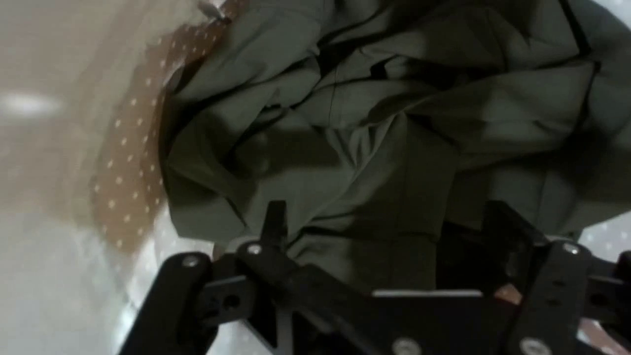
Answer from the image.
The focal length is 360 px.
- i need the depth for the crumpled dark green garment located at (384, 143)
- Approx. 0.278 metres
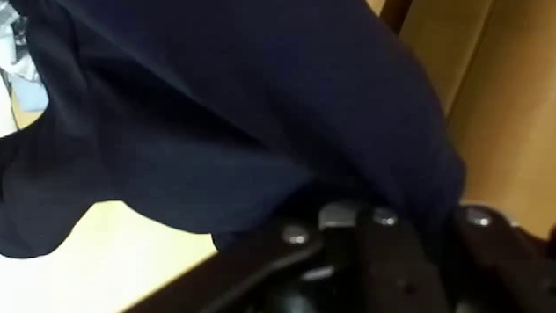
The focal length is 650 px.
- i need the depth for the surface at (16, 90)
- Approx. 0.541 metres
